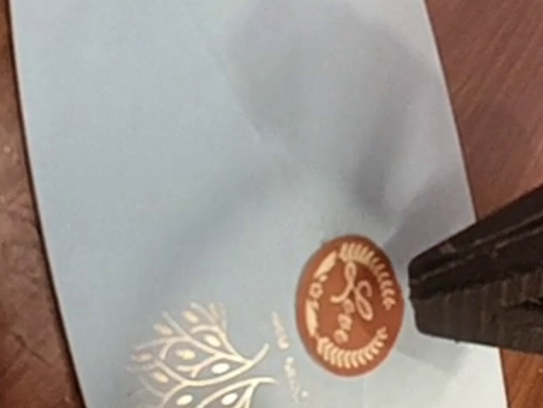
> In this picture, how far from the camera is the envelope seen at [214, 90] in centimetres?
11.1
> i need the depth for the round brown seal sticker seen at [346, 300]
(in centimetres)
12.2
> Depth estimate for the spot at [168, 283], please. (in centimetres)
10.0
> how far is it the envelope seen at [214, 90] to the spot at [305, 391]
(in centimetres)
6.3
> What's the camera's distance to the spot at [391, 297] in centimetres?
13.0
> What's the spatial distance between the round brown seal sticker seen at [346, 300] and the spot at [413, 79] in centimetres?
6.2
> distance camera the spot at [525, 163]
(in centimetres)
17.6
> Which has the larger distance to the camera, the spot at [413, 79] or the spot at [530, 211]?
spot at [413, 79]
